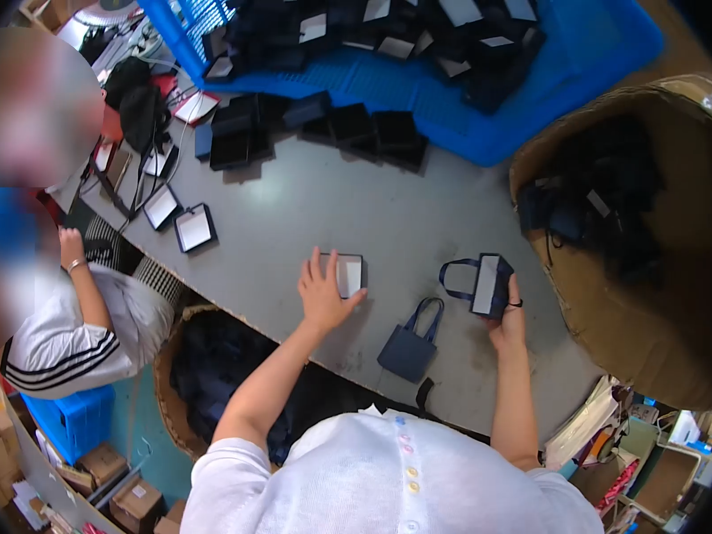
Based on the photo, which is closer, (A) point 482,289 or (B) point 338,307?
(A) point 482,289

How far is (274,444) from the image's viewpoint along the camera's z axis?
37.0 cm

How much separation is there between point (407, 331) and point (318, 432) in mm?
288

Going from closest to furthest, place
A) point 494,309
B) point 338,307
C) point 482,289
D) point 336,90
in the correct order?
point 494,309
point 482,289
point 338,307
point 336,90

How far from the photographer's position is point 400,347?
564 mm

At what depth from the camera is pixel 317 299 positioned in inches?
19.18

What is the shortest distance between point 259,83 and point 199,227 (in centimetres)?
38.6

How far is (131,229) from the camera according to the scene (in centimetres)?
52.4

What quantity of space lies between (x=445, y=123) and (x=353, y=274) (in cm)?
43.5

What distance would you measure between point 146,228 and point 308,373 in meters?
0.551

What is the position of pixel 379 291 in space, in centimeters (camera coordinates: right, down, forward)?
(5.0, 5.1, 57.5)

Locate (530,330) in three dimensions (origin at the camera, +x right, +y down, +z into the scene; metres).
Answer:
(0.471, 0.169, 0.622)

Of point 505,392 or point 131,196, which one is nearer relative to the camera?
point 505,392

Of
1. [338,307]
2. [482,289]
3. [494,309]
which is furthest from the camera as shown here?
[338,307]

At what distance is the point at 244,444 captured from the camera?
0.836ft

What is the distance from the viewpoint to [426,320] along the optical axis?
0.587 m

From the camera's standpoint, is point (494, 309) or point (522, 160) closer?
point (494, 309)

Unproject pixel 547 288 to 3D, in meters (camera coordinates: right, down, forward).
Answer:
(0.518, 0.056, 0.612)

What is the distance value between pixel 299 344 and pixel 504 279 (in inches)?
13.32

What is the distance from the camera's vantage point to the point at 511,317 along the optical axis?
38.4 centimetres

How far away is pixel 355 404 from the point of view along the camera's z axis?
1.469ft

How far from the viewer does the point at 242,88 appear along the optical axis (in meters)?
0.548

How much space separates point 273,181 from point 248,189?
59 mm
